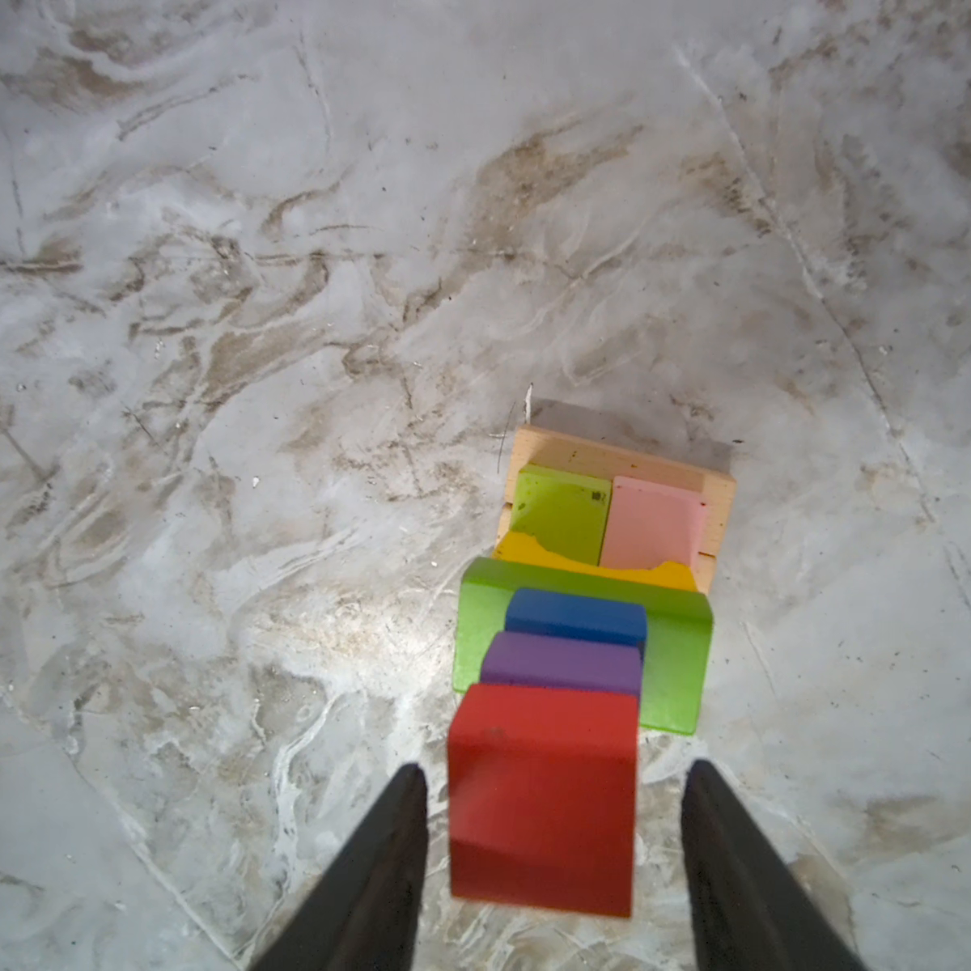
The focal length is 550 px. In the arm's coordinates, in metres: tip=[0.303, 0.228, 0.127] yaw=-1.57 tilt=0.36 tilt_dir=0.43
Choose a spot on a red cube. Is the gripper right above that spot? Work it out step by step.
Red cube: pixel (544, 746)
Going straight down, the gripper lands at: (550, 791)
Offset right in the picture: about 0.000 m
Offset up in the picture: about 0.014 m
Picture right, in the arm's axes = (cos(yaw), sin(yaw)) = (cos(-1.57), sin(-1.57)) = (0.001, -1.000)
Picture up, in the arm's axes = (-sin(yaw), cos(yaw)) = (1.000, 0.001)
Move = offset right * picture right + offset up * picture up = 0.000 * (0.001, -1.000) + 0.014 * (1.000, 0.001) = (0.014, 0.000) m
New position = tip + move = (0.303, 0.228) + (0.014, 0.000) = (0.317, 0.228) m
Distance to move = sqrt(0.014^2 + 0.000^2) = 0.014 m
Lined up (within 0.02 m)? 0.014 < 0.02, so yes
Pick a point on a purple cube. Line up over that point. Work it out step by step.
Purple cube: pixel (527, 659)
Going straight down, the gripper lands at: (550, 791)
Offset right in the picture: about -0.006 m
Offset up in the picture: about 0.018 m
Picture right, in the arm's axes = (cos(yaw), sin(yaw)) = (cos(-1.57), sin(-1.57)) = (0.001, -1.000)
Picture up, in the arm's axes = (-sin(yaw), cos(yaw)) = (1.000, 0.001)
Move = offset right * picture right + offset up * picture up = -0.006 * (0.001, -1.000) + 0.018 * (1.000, 0.001) = (0.018, 0.006) m
New position = tip + move = (0.303, 0.228) + (0.018, 0.006) = (0.321, 0.234) m
Distance to move = sqrt(0.018^2 + 0.006^2) = 0.019 m
Lined up before the move (within 0.02 m)? 0.019 < 0.02, so yes
